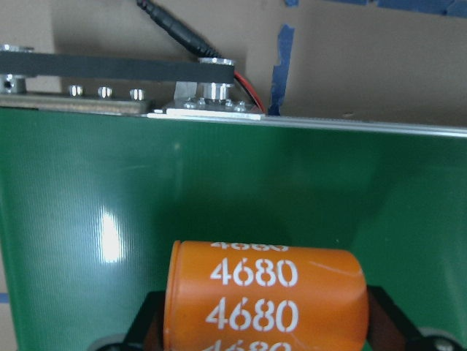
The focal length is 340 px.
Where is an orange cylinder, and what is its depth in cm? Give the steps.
Pixel: (237, 296)
Edges: (166, 296), (366, 296)
Span in the image = 366 - 166 = 200 px
Real span ≈ 7.6 cm
Depth = focal length * real span / span in the image = 340 * 7.6 / 200 = 12.9 cm
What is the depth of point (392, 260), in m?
0.186
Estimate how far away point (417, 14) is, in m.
0.215
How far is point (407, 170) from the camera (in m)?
0.171
